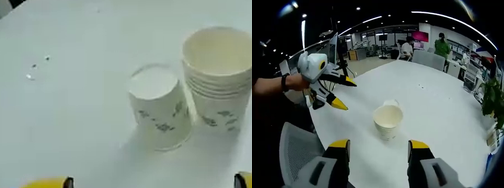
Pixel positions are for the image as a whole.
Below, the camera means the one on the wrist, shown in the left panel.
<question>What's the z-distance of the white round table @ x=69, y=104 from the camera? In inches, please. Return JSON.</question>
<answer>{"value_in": 14.3}</answer>
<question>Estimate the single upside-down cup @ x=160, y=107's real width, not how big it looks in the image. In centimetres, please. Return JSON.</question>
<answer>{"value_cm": 5.6}</answer>
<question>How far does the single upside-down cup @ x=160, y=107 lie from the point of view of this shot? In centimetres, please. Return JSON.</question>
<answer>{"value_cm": 22.7}</answer>
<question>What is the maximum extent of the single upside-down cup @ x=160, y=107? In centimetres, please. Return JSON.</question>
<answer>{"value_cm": 10.1}</answer>
